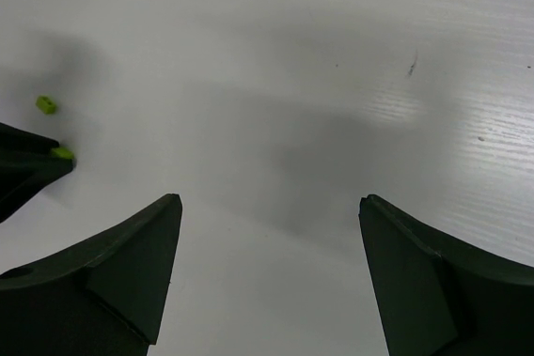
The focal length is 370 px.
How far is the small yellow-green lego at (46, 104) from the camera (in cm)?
32.2
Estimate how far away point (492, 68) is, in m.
0.207
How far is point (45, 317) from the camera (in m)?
0.060
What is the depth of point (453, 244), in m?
0.091
